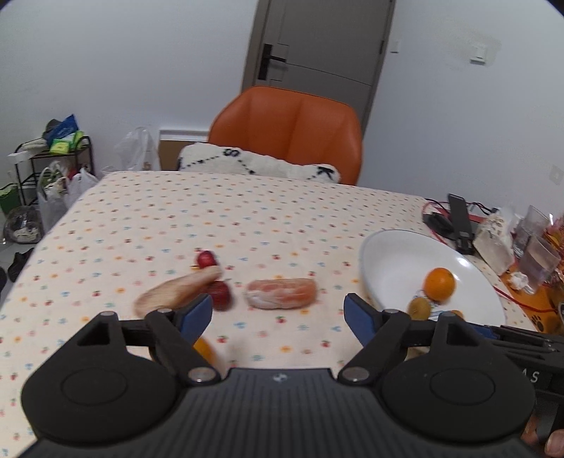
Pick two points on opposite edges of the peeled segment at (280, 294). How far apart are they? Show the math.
Physical size ≈ 6.8 cm
Endpoints: (245, 295), (317, 293)
Size in pixels = √((317 − 245)² + (295 − 293)²) = 72 px
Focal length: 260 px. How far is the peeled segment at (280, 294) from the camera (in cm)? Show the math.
Depth = focal length × physical size / size in pixels = 260 × 6.8 / 72 = 24.6 cm
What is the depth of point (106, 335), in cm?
7.9
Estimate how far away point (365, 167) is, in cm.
169.5
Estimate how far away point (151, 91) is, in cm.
129.1
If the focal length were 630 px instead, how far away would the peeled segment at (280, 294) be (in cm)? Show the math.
Depth = focal length × physical size / size in pixels = 630 × 6.8 / 72 = 59.5 cm
